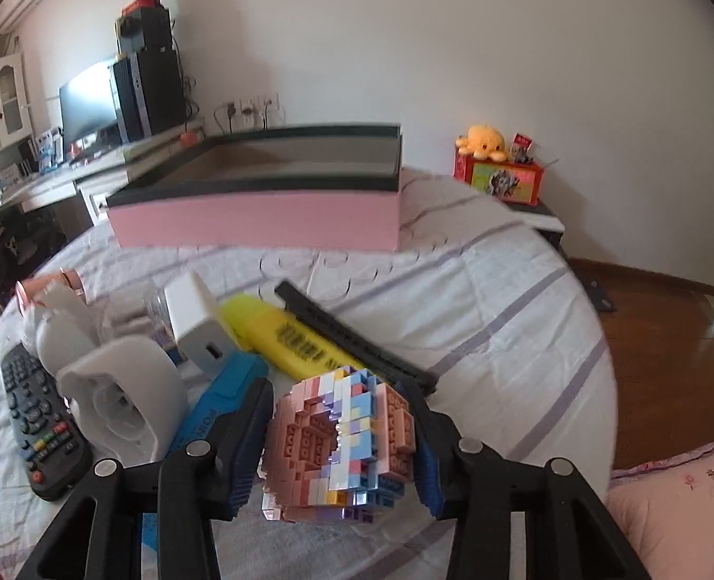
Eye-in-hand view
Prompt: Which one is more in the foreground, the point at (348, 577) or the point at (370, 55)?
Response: the point at (348, 577)

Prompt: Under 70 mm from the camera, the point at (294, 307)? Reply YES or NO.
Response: NO

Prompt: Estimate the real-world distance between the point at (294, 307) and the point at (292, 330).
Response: 12 mm

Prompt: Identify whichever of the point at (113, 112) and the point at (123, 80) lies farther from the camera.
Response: the point at (113, 112)

